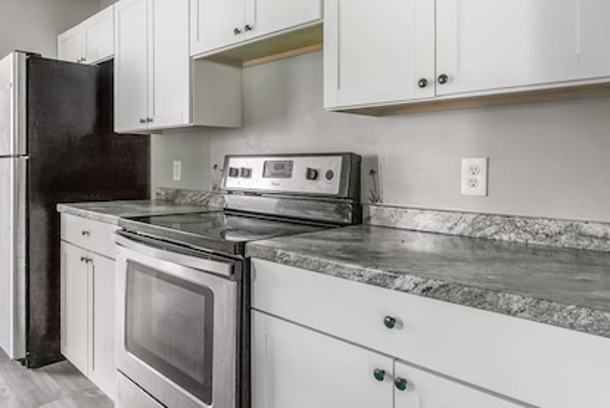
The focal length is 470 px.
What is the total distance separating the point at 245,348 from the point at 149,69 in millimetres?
1612

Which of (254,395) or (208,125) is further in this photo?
(208,125)

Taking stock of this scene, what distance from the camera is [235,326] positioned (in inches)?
54.9

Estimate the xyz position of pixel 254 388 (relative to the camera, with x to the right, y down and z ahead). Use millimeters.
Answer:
(-156, 539, 1415)

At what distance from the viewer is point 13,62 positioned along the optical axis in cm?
236

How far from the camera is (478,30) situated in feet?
4.21

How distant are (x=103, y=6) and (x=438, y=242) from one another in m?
3.20

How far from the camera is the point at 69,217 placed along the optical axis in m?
2.41

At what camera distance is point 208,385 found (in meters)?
1.49

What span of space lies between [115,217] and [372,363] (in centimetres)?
133

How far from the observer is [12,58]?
93.1 inches

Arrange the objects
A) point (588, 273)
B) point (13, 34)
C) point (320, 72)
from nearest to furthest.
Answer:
1. point (588, 273)
2. point (320, 72)
3. point (13, 34)

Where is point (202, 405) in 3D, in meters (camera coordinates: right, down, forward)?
(-0.33, 0.63, 1.50)

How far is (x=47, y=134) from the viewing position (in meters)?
2.47

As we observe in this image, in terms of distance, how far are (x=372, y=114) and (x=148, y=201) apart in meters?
1.70

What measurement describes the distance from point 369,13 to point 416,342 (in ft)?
3.24

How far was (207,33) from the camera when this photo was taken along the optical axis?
203 centimetres

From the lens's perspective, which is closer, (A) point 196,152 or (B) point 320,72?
(B) point 320,72

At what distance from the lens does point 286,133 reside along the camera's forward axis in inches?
85.4

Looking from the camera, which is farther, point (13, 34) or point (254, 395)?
point (13, 34)

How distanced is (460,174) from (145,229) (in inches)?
44.7

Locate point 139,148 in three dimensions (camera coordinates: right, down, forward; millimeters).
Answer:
(-1087, -366, 2950)

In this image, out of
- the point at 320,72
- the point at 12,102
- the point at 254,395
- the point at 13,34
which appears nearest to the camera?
the point at 254,395
